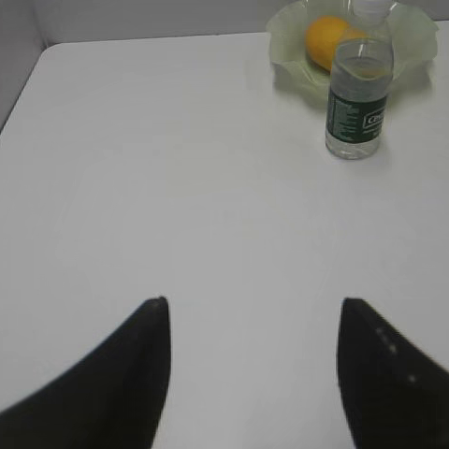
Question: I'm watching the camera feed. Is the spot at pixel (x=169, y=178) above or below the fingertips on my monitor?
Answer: In the picture, the spot at pixel (x=169, y=178) is above the fingertips.

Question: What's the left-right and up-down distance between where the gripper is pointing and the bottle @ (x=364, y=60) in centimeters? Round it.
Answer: Translate 11 cm to the right and 5 cm up.

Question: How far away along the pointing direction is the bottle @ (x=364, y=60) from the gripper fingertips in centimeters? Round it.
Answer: 34 cm.

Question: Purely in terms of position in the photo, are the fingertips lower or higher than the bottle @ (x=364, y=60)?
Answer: In the photo, the fingertips appear lower than the bottle @ (x=364, y=60).

